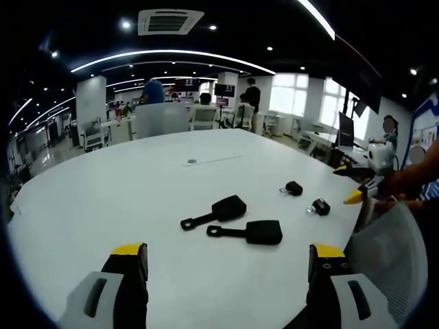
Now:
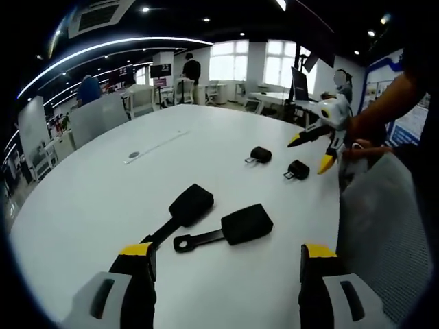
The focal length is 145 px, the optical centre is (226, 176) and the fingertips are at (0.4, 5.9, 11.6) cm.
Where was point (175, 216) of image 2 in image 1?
[214, 212]
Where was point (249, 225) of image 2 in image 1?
[265, 232]
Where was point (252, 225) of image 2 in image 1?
[267, 233]
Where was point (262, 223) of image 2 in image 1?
[275, 234]
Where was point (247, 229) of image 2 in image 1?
[262, 235]
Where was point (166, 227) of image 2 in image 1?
[205, 217]
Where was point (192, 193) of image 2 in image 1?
[231, 201]
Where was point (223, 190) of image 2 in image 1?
[255, 206]
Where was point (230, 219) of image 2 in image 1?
[253, 225]
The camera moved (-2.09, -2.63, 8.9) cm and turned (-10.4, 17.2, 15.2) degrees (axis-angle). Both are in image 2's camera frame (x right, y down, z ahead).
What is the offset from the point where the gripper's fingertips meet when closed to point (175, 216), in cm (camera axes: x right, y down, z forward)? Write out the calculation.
Same point in image 1: (214, 212)
Lens distortion: too large to triangulate
Depth by eye ~ 22.2 cm
Right of the camera ~ -8.4 cm
Down from the camera ~ 6.7 cm
From the fingertips = (right, down, depth) - fingertips = (-8.4, 6.7, 22.2) - (0.4, 5.9, 11.6) = (-8.8, 0.8, 10.6) cm
Would the fingertips close on that exact spot? no
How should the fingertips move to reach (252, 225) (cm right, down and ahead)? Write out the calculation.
Same point in image 1: (267, 233)
Lens distortion: small
With the camera's turn undone = (267, 233) rotated by (10.4, -17.2, -15.2) degrees = (231, 197)
Parallax in y = 197 - 225 = -28 px
Pixels from centre = 197 - 176 = 21 px
Depth = (focal length * move down - pixels from centre * move ahead) / parallax = (145 * (-2.63) - 21 * 8.9) / (-28) = (-381.35 - 186.9) / (-28) = -568.25 / (-28) = 20.3 cm
Right of the camera ~ 3.7 cm
Down from the camera ~ 7.2 cm
From the fingertips = (right, down, depth) - fingertips = (3.7, 7.2, 20.3) - (0.4, 5.9, 11.6) = (3.3, 1.3, 8.7) cm
Would the fingertips close on that exact spot? no
